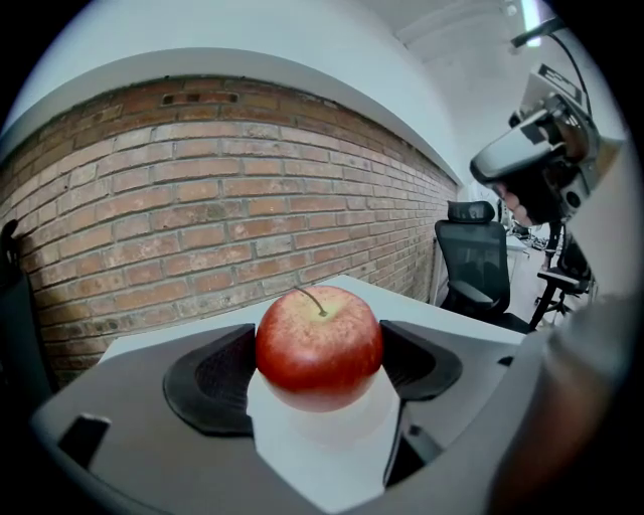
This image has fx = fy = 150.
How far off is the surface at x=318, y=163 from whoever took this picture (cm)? 47 centimeters or so.
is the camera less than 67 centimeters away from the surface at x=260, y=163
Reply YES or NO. YES
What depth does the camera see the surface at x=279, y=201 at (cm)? That's 41 centimeters.
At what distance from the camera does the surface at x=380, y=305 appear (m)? Looks like 0.36 meters.
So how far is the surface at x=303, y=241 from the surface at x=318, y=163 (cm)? About 27 centimeters apart.
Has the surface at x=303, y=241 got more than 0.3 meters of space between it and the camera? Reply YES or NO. YES
